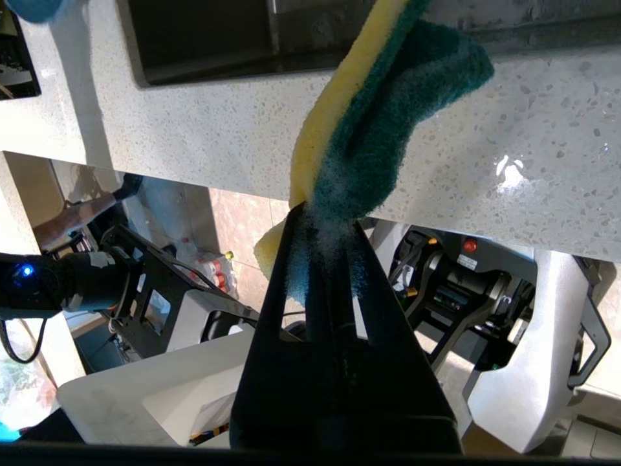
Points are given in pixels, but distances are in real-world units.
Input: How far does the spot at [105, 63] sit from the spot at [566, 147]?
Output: 459 mm
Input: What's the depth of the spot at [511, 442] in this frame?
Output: 1064 mm
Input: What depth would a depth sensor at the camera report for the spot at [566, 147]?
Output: 212 mm
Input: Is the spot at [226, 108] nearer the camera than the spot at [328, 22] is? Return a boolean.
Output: true
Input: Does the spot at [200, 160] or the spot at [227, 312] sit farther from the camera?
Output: the spot at [227, 312]
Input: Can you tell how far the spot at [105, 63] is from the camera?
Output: 454 mm
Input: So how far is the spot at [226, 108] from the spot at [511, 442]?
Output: 1109 mm
